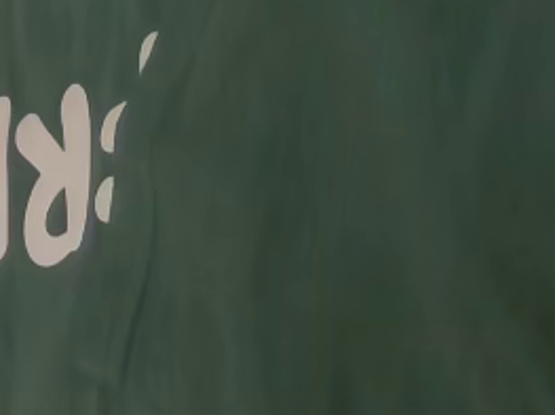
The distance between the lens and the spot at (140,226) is 33.6 centimetres.
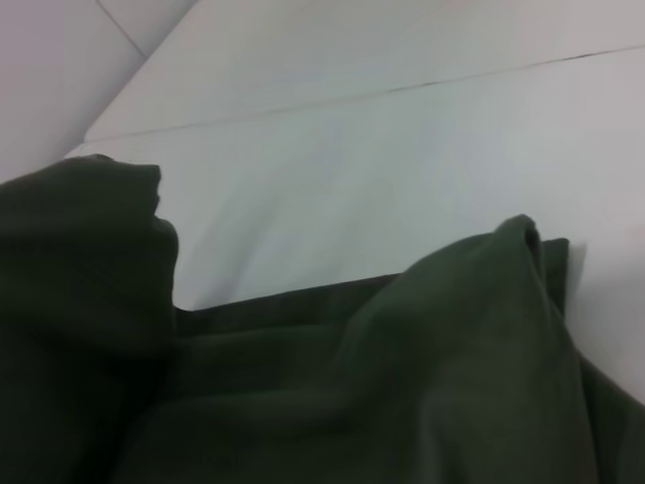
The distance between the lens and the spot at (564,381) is 23.7 centimetres.
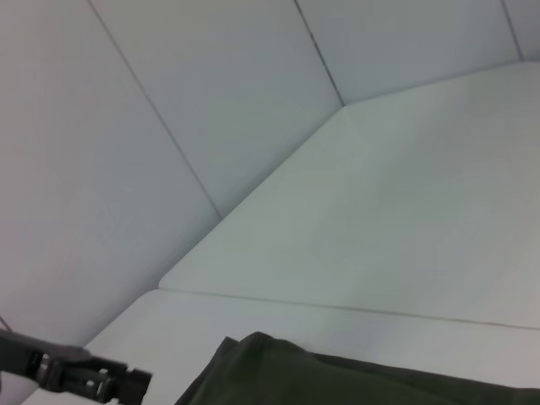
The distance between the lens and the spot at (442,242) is 65.5 centimetres.
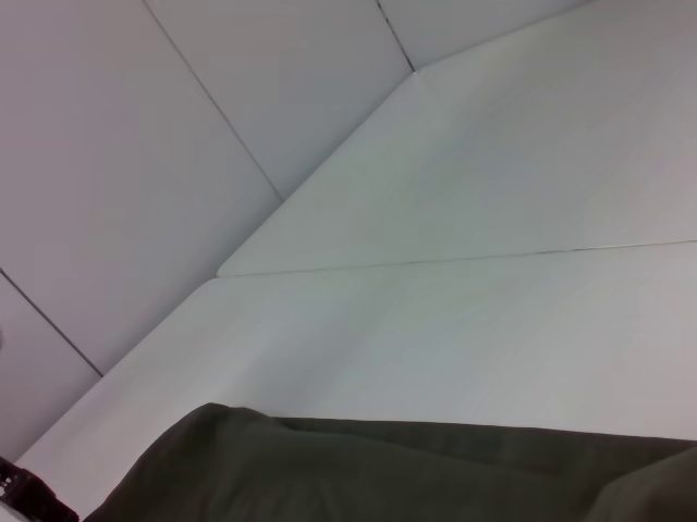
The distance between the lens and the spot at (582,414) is 37.8 centimetres.
